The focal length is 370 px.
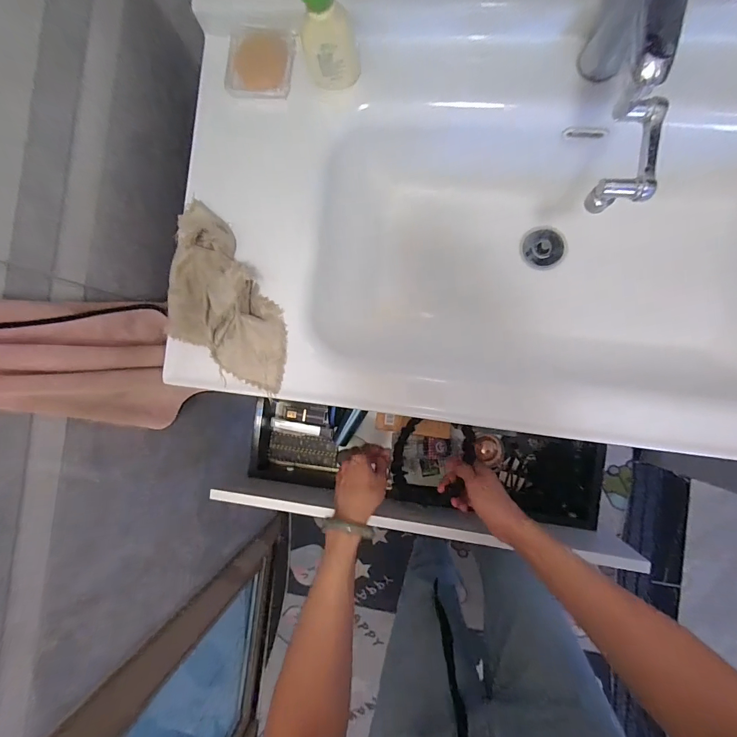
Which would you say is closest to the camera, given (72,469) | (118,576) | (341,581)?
(341,581)

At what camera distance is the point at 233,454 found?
89.9cm

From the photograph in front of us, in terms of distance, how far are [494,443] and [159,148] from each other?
714 millimetres

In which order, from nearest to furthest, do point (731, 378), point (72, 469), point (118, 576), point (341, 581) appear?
1. point (341, 581)
2. point (72, 469)
3. point (731, 378)
4. point (118, 576)

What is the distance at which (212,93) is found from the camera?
484 mm

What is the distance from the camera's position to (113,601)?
22.03 inches

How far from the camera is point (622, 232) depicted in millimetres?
533

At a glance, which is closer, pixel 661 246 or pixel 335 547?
pixel 335 547

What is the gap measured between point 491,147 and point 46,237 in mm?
569

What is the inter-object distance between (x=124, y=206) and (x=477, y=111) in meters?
0.498

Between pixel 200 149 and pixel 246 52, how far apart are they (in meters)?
0.137

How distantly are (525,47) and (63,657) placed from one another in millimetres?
980

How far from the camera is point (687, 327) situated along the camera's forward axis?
1.757 ft

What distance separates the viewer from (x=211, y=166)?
49.0cm

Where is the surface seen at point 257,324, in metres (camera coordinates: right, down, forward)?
(-0.142, -0.057, 0.468)

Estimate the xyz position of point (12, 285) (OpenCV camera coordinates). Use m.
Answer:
(-0.359, -0.083, 0.368)

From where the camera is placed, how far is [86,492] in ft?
1.609

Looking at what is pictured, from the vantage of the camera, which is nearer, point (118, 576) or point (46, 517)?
point (46, 517)

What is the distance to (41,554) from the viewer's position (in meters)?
0.431

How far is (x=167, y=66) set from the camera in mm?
527

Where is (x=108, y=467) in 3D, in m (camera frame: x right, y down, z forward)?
(-0.377, 0.143, 0.530)

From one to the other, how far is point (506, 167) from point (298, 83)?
311 millimetres

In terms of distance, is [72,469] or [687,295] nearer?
[72,469]
